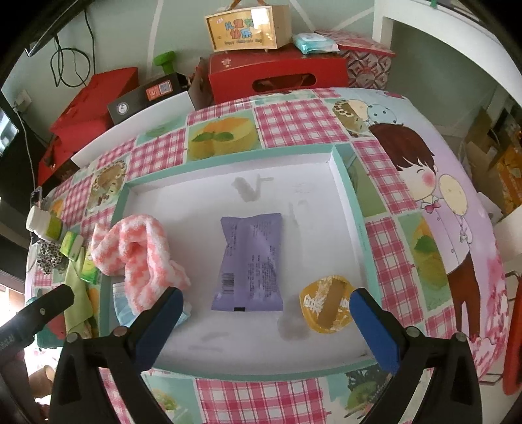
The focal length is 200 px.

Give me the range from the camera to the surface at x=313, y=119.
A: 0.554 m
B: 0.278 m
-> B
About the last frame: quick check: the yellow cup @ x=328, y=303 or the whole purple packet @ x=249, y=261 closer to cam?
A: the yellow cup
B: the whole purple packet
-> A
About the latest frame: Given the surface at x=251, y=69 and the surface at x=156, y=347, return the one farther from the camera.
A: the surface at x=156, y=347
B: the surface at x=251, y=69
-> B
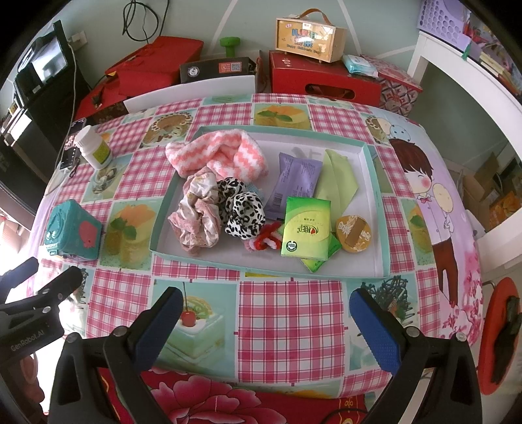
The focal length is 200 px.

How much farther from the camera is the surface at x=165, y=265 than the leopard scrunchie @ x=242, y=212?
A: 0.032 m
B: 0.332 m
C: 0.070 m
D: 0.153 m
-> A
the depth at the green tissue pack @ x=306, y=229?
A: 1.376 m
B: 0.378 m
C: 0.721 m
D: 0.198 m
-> D
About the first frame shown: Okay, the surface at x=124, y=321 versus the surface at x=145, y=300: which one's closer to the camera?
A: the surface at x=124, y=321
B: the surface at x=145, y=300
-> B
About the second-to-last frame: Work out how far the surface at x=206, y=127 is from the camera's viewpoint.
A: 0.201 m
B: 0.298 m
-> B
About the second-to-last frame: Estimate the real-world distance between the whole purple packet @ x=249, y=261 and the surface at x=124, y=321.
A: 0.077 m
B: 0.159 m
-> B
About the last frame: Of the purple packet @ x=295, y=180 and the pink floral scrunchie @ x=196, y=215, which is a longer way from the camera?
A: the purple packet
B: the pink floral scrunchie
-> A
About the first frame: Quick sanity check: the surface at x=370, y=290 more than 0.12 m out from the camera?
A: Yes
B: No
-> A
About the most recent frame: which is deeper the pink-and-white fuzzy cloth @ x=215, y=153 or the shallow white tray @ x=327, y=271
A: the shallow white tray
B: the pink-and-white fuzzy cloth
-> B
